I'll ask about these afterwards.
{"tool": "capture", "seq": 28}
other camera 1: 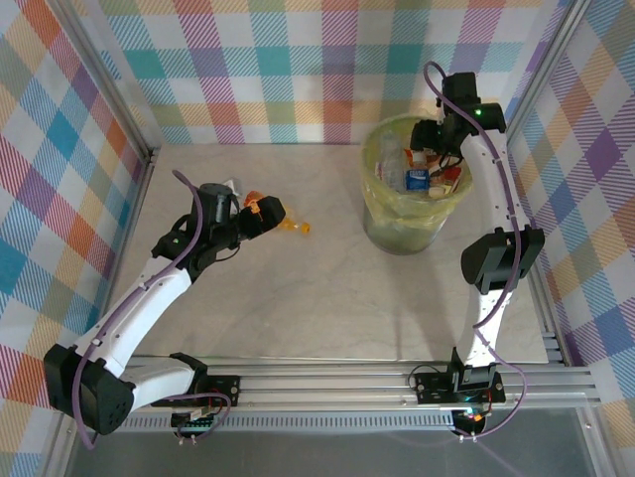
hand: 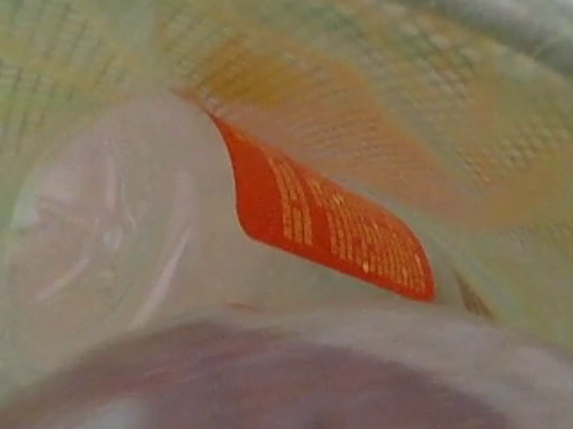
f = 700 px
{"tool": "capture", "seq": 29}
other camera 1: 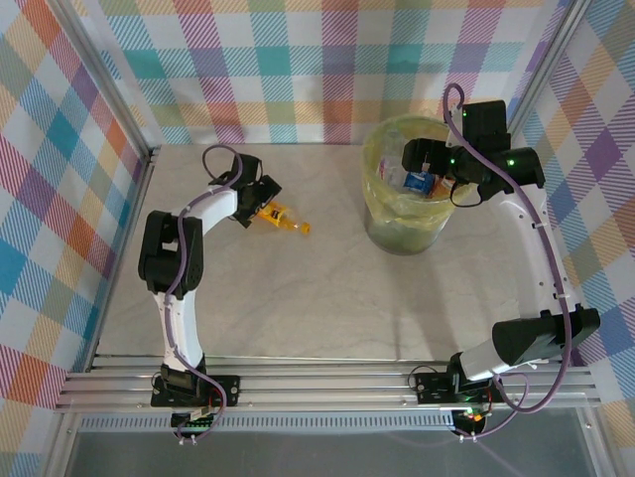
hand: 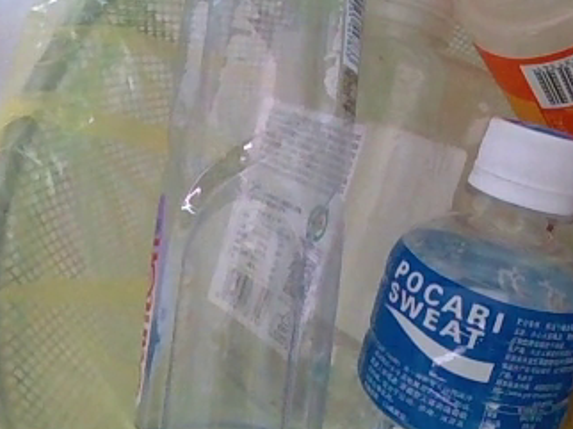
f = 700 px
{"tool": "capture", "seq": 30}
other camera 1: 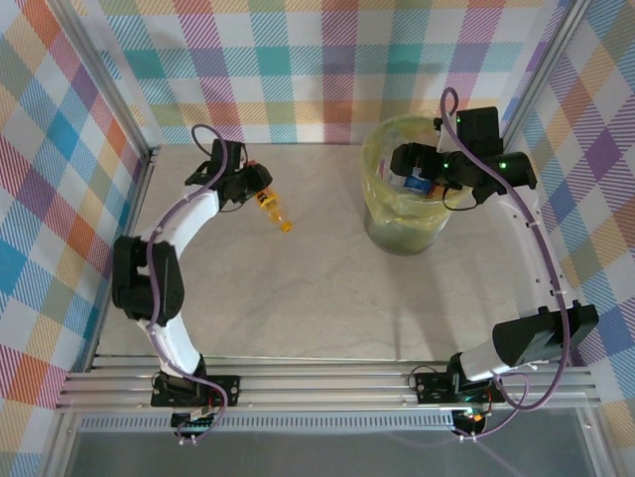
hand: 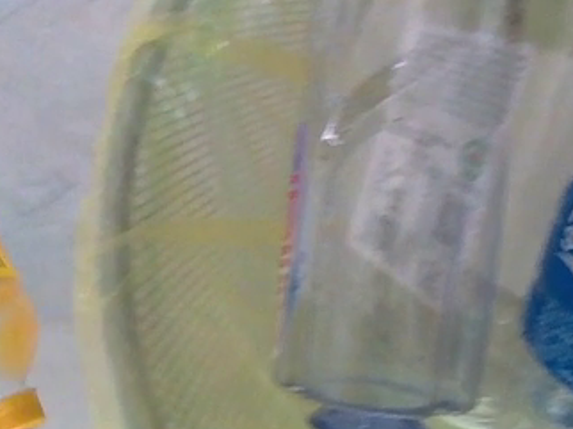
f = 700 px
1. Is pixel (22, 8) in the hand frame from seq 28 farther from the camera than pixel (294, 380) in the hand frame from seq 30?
no
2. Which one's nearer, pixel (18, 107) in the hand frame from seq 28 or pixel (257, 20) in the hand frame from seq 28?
pixel (257, 20) in the hand frame from seq 28
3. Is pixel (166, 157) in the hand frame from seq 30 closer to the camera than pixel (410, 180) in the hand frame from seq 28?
no
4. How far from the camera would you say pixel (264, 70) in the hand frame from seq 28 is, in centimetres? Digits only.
10.9
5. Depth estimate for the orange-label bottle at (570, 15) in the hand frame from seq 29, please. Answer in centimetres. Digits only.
20.0
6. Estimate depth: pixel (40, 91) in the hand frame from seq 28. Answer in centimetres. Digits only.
12.0
